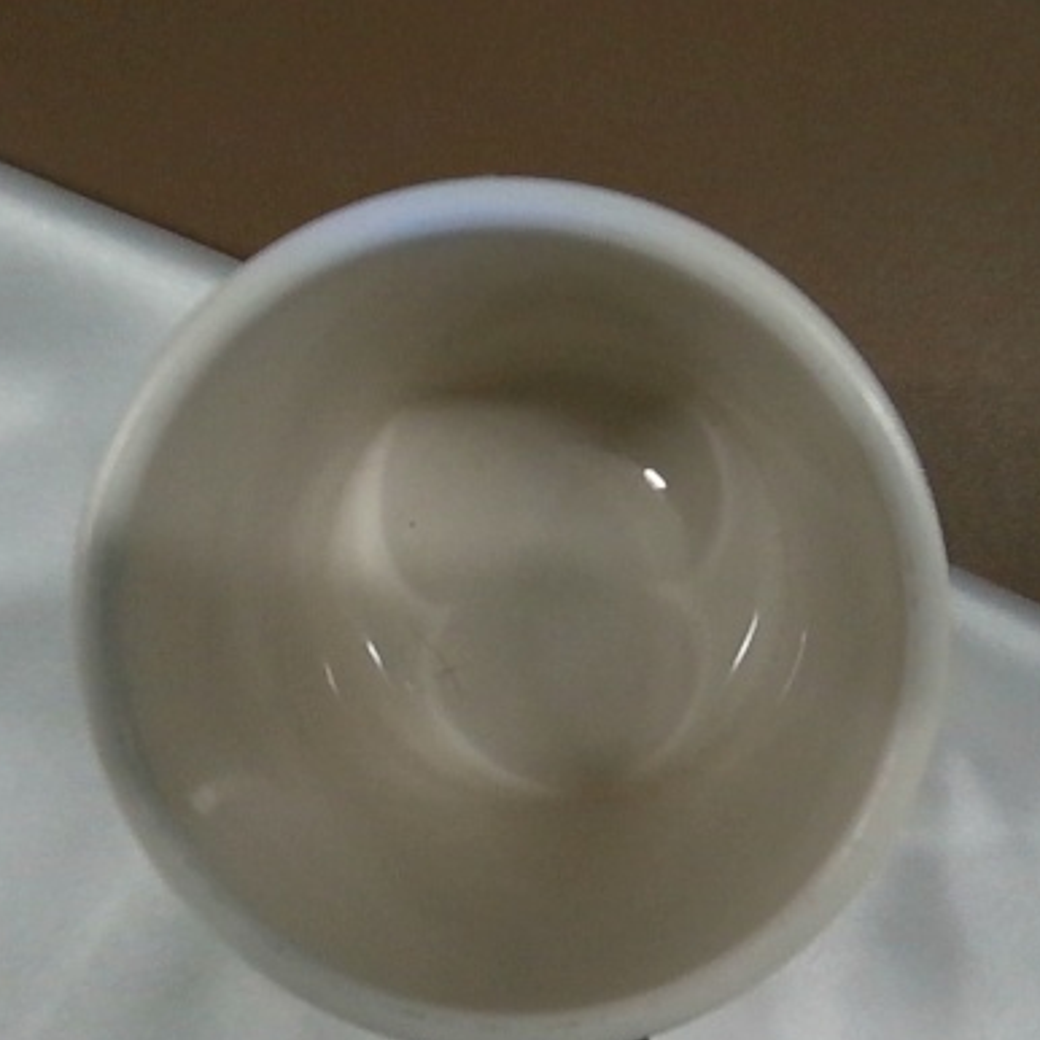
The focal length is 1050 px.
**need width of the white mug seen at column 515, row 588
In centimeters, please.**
around 10.6 centimeters

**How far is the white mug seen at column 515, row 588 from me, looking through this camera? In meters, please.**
around 0.185 meters

